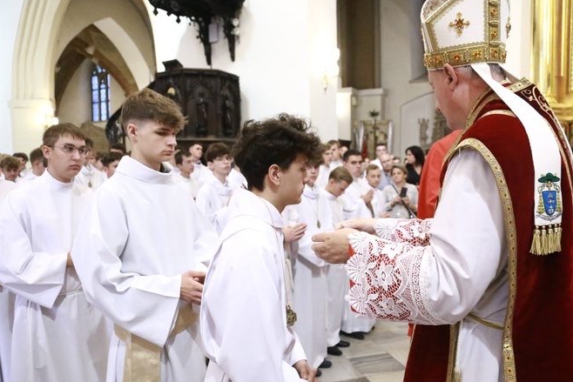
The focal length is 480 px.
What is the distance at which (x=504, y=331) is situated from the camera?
4.62ft

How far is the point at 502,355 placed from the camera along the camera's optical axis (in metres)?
1.42

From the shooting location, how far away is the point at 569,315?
1373 mm

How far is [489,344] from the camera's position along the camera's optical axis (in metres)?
1.49

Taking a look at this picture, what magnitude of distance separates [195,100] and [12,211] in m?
6.45

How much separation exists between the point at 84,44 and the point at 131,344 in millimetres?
21902

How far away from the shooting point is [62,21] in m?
16.1

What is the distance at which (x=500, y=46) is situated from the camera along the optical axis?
1.58m

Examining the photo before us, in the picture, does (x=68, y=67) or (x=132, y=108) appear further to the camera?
(x=68, y=67)

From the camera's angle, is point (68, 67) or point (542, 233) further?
point (68, 67)

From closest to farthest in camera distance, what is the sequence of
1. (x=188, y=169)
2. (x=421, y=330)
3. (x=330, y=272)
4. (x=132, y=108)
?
(x=421, y=330), (x=132, y=108), (x=330, y=272), (x=188, y=169)

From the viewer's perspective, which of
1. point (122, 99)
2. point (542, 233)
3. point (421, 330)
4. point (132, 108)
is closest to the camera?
point (542, 233)

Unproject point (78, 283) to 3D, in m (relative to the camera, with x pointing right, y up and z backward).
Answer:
(-1.20, -0.54, -2.77)

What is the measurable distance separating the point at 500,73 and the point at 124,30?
1869cm

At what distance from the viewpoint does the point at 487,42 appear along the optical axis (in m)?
1.55

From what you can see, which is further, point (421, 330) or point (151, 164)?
point (151, 164)

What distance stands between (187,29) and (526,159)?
9.70 m

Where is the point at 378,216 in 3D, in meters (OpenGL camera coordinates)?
(1.19, -0.33, -6.16)

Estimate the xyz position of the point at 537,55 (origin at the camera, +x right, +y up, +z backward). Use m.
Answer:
(3.40, 1.84, -6.48)

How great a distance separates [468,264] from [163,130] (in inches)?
62.1

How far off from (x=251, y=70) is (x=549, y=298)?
8.65 metres

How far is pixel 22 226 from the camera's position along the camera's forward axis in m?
2.70

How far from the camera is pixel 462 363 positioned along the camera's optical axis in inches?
59.6
